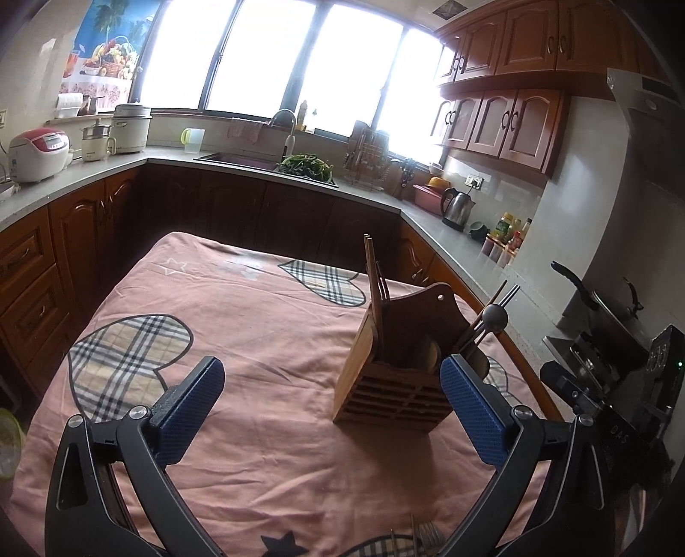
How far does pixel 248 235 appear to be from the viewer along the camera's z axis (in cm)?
135.6

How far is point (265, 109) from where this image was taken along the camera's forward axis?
64.38 inches

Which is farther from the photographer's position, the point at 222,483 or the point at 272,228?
the point at 272,228

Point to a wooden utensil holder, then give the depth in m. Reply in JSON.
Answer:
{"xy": [396, 385], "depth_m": 0.252}

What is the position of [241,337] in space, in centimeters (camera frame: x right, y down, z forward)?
(-12.7, 8.2, 36.2)

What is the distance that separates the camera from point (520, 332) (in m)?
0.521

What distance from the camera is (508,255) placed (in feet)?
3.208

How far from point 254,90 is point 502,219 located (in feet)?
6.217

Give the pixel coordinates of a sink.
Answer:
(248, 160)

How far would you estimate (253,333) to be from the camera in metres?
0.377

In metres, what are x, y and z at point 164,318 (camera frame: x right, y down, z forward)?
(-0.244, 0.056, 0.333)

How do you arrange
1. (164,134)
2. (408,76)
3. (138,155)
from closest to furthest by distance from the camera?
(138,155), (164,134), (408,76)

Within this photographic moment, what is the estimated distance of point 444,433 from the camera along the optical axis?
11.98 inches

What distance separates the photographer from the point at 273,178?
47.41 inches

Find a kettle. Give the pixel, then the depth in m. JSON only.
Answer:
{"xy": [457, 208], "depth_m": 1.385}

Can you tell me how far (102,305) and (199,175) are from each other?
1.051 metres

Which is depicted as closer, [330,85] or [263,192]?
[263,192]

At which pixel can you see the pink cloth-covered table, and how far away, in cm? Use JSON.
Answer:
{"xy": [257, 325], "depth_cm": 39.3}

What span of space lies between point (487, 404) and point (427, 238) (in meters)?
1.057

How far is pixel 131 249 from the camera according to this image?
1159mm

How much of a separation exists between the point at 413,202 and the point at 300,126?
95.1 cm
